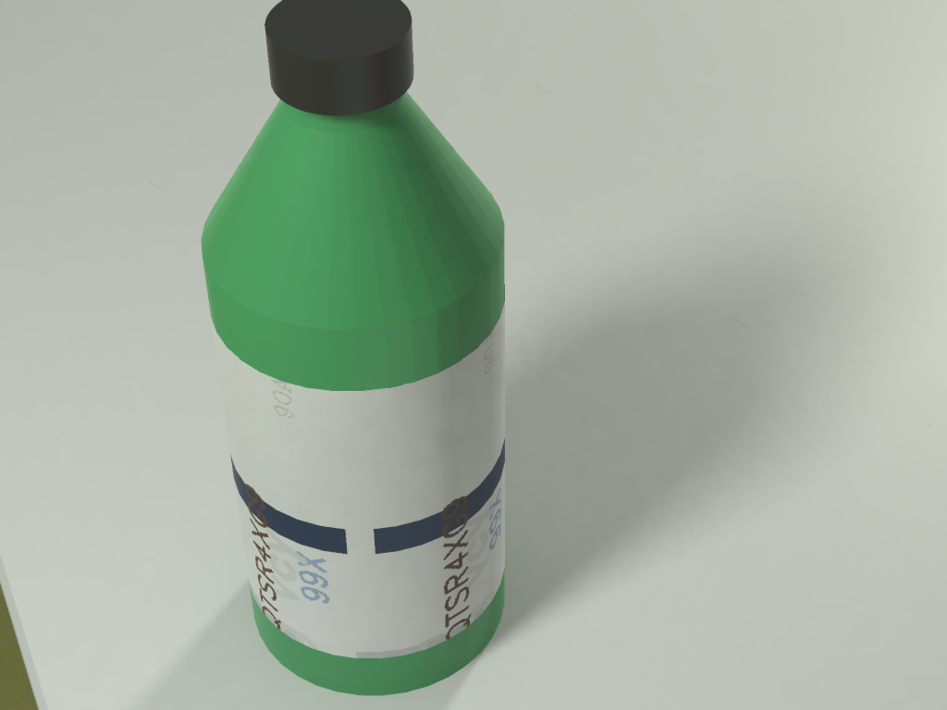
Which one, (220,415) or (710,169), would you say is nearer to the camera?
(220,415)

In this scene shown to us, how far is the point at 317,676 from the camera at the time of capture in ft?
1.476

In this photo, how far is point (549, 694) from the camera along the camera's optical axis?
0.450 meters

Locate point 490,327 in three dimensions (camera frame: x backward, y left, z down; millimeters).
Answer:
(-394, -4, -6)

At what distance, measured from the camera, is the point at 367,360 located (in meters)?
0.375

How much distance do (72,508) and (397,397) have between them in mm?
157

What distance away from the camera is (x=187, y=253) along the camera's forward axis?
59.0cm

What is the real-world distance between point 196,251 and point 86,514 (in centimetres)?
12.2

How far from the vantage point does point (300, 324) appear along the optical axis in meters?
0.370

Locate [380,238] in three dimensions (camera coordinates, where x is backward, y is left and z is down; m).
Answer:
(-0.367, 0.019, -0.024)

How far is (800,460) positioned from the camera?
1.680ft

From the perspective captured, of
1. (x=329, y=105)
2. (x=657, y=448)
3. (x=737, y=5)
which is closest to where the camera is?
(x=329, y=105)

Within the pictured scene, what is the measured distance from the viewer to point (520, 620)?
46.8cm

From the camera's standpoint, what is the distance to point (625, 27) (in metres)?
0.696

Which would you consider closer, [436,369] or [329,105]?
[329,105]

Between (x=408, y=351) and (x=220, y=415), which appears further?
(x=220, y=415)

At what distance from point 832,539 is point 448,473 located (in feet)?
0.445

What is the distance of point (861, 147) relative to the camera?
0.632 m

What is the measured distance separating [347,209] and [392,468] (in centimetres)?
6.5

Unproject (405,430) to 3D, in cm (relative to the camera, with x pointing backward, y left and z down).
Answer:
(-39.1, 1.5, 1.7)

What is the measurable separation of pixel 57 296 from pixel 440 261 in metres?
0.238

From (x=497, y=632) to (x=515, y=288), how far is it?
0.473 feet

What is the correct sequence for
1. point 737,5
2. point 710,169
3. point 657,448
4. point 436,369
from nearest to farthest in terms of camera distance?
point 436,369, point 657,448, point 710,169, point 737,5
